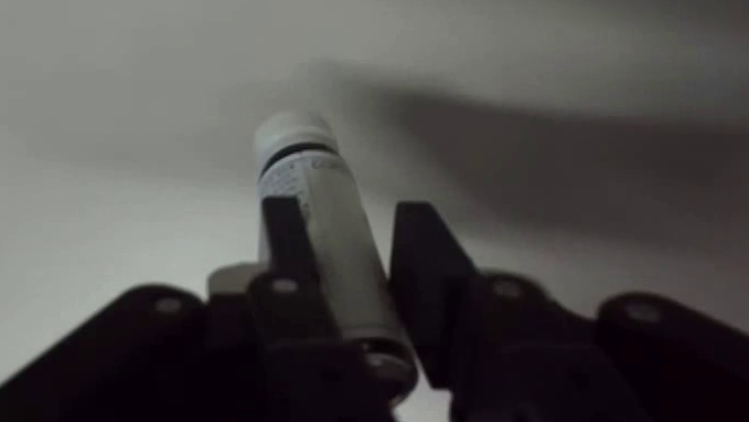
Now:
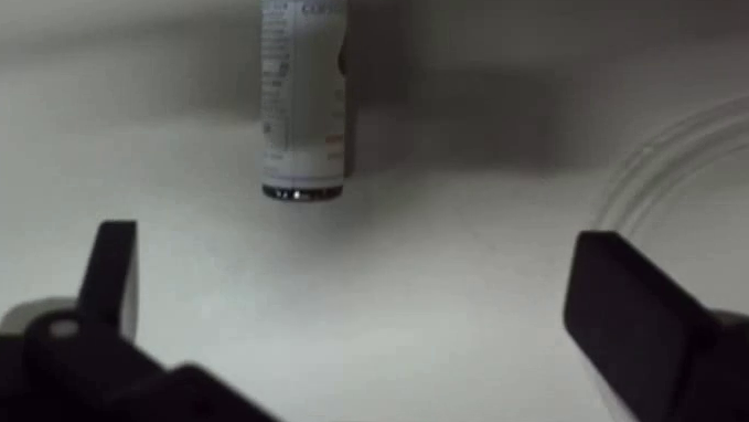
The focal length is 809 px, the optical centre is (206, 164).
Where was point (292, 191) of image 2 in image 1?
hidden
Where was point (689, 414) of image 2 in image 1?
on the gripper
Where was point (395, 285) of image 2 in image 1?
out of view
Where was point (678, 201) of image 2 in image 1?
out of view
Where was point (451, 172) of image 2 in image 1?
hidden
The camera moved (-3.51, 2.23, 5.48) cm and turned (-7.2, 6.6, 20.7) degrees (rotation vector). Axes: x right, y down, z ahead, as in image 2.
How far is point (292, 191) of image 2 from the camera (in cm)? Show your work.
Same point in image 1: hidden, so can't triangulate
Depth ≈ 24.2 cm
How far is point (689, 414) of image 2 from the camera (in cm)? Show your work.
Same point in image 1: it moves with the camera, so can't triangulate
Depth ≈ 9.2 cm
